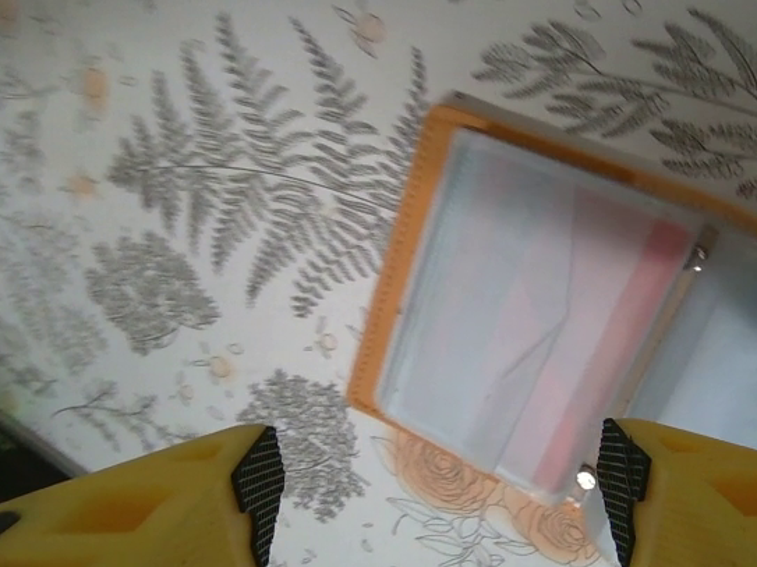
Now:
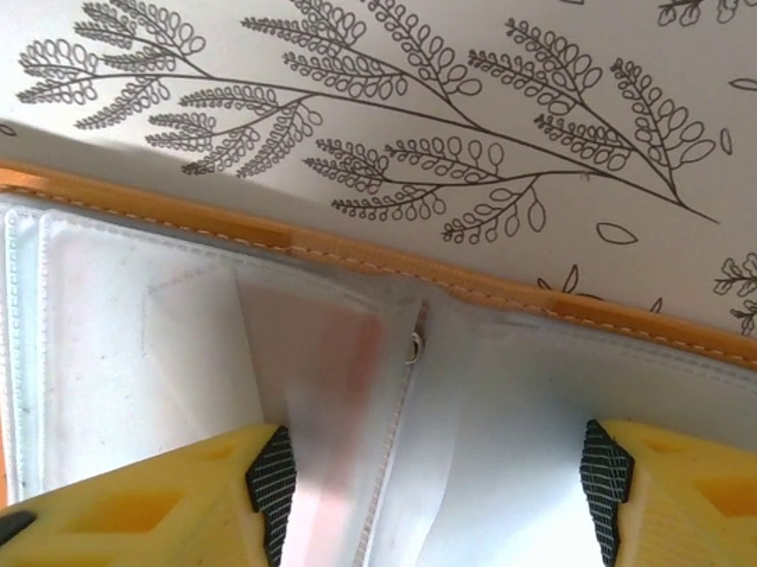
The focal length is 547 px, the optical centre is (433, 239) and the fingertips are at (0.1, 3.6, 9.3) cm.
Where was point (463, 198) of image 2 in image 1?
out of view
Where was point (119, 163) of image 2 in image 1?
[524, 120]
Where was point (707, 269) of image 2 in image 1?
out of view
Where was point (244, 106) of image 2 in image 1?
[619, 94]
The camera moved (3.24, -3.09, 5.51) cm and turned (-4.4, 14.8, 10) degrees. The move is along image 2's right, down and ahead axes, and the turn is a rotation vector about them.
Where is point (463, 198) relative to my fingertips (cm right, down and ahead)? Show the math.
Same point in image 1: out of view, so can't triangulate
Depth ≈ 8.5 cm
Right of the camera = (x − centre x) × depth ÷ focal length = (463 − 433) × 8.5 ÷ 547 = 0.5 cm
Down from the camera = (y − centre y) × depth ÷ focal length = (198 − 239) × 8.5 ÷ 547 = -0.6 cm
Offset = (right, down, depth) − fingertips = (0.5, -0.6, 8.5) − (0.1, 3.6, 9.3) = (0.4, -4.2, -0.8) cm
Would closing now pinch that exact spot? no
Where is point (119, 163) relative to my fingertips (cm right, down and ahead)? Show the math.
Same point in image 1: (524, 120)
Lens distortion: small
Without the rotation = (524, 120) rotated by (4.4, -14.8, -10) degrees = (357, 74)
Disparity in x = 357 − 119 = 238 px
Pixels from centre = 357 − 433 = -76 px
Depth = (focal length × move right − pixels from centre × move ahead) ÷ disparity = (547 × 3.24 − (-76) × 5.51) ÷ 238 = (1772.28 − (-418.76)) ÷ 238 = 2191.04 ÷ 238 = 9.2 cm
Right of the camera = (x − centre x) × depth ÷ focal length = (119 − 433) × 9.2 ÷ 547 = -5.3 cm
Down from the camera = (y − centre y) × depth ÷ focal length = (163 − 239) × 9.2 ÷ 547 = -1.3 cm
Offset = (right, down, depth) − fingertips = (-5.3, -1.3, 9.2) − (0.1, 3.6, 9.3) = (-5.4, -4.9, -0.1) cm
Would closing now pinch that exact spot? no
